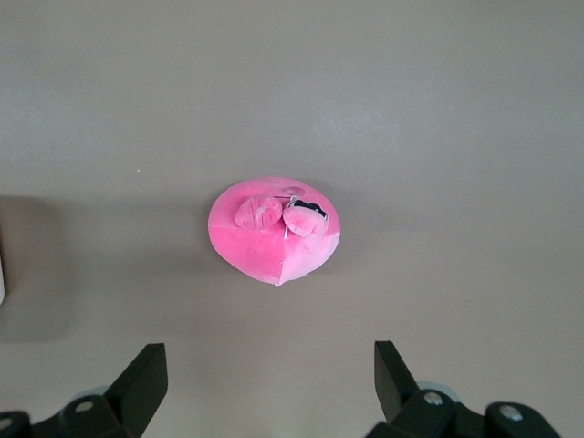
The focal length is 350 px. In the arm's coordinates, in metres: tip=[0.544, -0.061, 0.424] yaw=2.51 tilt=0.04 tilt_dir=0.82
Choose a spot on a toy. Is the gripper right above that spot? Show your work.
Toy: pixel (275, 227)
Spot straight below the gripper: (284, 235)
Gap right in the picture ~ -0.010 m
Gap up in the picture ~ 0.011 m
Picture right, in the arm's axes = (cos(yaw), sin(yaw)) = (cos(2.51), sin(2.51)) = (-0.807, 0.590)
Picture up, in the arm's axes = (-sin(yaw), cos(yaw)) = (-0.590, -0.807)
Move = gap right * picture right + gap up * picture up = -0.010 * (-0.807, 0.590) + 0.011 * (-0.590, -0.807) = (0.002, -0.015) m
Goal = tip + move = (0.544, -0.061) + (0.002, -0.015) = (0.546, -0.076) m
Length of the move = sqrt(0.002**2 + (-0.015)**2) = 0.015 m
Lined up (within 0.02 m)? 0.015 < 0.02, so yes
